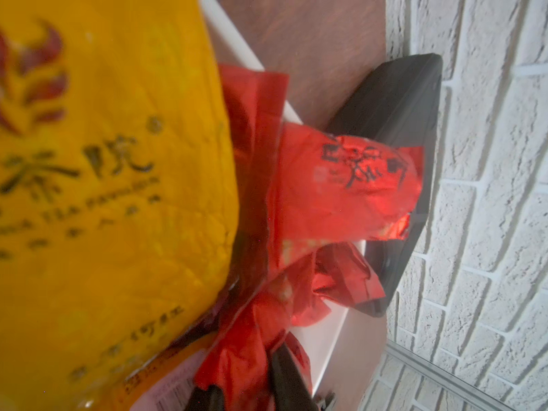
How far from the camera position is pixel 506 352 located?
50.5cm

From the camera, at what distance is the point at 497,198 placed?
1.159 feet

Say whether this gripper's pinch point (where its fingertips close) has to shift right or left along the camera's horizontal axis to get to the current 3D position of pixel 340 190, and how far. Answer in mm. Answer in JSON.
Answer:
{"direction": "right", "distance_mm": 32}

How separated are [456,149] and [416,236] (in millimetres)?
124

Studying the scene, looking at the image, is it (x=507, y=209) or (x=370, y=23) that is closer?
(x=370, y=23)

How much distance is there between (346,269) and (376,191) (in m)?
0.059

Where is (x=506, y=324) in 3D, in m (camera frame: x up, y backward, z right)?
(-0.206, -0.467, 0.427)

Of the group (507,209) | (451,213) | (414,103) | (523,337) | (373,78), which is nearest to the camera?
(414,103)

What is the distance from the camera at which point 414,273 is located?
1.710 feet

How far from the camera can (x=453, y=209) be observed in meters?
0.396

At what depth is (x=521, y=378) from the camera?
52.4 cm

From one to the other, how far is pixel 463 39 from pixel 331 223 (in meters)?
0.320

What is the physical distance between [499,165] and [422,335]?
0.488m

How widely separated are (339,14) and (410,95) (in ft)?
0.314

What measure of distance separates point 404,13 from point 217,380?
378mm

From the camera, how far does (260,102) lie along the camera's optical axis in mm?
62

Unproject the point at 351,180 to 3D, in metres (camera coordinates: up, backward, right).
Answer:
(0.008, -0.083, 0.026)

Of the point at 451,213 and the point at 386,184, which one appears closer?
the point at 386,184

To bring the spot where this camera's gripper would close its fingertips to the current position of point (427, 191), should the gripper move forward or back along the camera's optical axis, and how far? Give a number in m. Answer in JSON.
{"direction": "forward", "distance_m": 0.245}

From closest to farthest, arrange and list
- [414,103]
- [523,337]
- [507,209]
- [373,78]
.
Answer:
1. [414,103]
2. [373,78]
3. [507,209]
4. [523,337]

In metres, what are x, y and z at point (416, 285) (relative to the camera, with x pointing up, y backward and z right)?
(-0.167, -0.541, 0.312)

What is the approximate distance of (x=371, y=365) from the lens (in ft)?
2.202

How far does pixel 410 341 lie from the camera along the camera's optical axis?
0.686 m

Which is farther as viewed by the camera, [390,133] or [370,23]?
[370,23]

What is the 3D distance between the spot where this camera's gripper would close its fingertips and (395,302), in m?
0.643

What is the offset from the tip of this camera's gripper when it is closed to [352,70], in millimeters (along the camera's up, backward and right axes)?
(188, -166, 92)

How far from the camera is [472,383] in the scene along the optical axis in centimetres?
63.4
